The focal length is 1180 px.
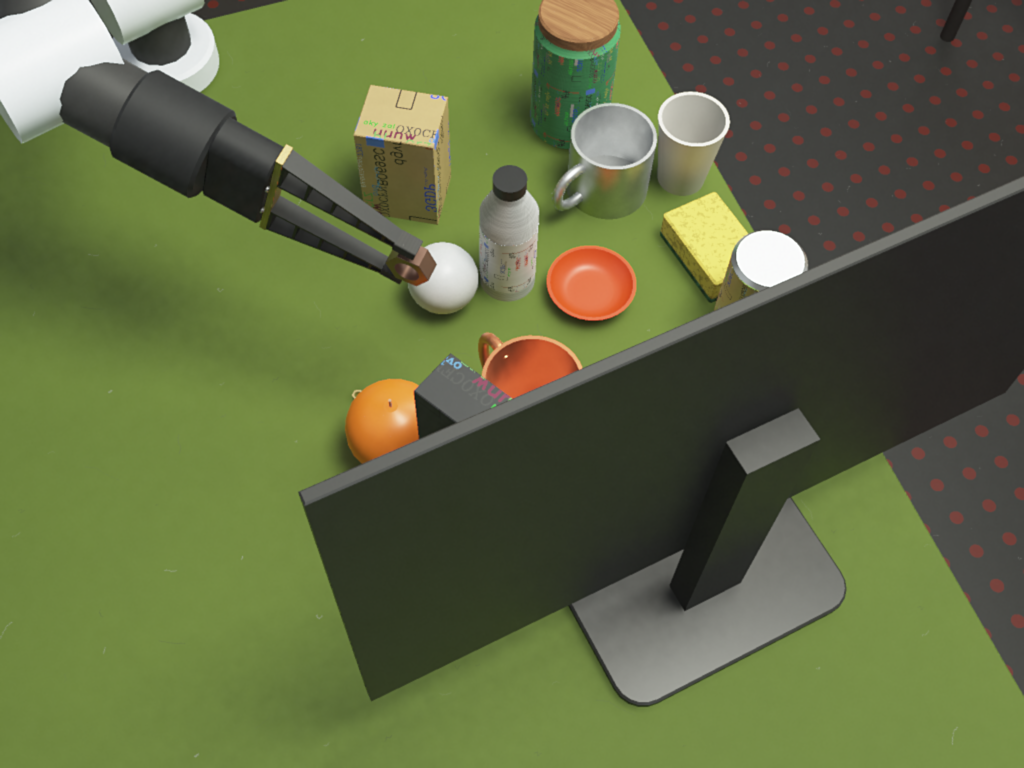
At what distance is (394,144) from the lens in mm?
1079

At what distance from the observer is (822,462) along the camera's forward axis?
901mm

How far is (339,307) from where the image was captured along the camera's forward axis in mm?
1125

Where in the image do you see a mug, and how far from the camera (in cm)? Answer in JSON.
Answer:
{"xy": [608, 146], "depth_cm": 120.5}

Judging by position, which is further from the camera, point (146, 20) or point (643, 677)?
point (146, 20)

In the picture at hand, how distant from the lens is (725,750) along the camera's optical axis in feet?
3.049

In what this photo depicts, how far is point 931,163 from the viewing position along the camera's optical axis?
212.3 centimetres

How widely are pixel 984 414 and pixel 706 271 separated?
0.961 metres

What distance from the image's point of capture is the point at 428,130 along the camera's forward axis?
3.549 feet

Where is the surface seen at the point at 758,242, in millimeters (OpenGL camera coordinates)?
(214, 123, -1021)

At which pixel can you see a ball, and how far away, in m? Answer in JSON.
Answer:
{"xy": [447, 280], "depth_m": 1.071}

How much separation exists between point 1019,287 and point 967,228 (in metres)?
0.155

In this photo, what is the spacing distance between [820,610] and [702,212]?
40.0cm

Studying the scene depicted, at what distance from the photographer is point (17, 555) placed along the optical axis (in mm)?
998

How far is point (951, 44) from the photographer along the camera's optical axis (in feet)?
7.441

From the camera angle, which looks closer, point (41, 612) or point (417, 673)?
point (417, 673)

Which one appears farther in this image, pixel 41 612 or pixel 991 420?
pixel 991 420

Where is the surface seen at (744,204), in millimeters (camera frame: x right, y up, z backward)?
(409, 316, -2069)

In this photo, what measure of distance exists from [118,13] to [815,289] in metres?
0.805
